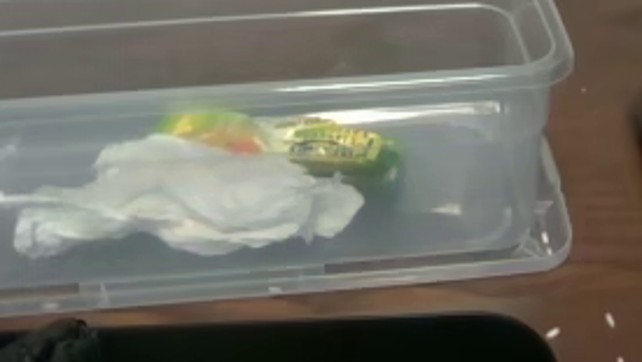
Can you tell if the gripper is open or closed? No, the gripper's fingers can't be seen clearly enough to tell whether it is open or closed.
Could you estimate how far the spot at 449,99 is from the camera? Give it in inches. 11.2
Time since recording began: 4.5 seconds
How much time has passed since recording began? 4.5 seconds have passed since recording began.
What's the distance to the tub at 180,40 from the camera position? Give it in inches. 15.9
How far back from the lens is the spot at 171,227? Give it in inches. 13.2
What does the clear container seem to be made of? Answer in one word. Plastic
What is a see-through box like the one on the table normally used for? It is normally used for storing and holding things.
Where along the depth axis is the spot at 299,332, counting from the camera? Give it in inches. 10.5
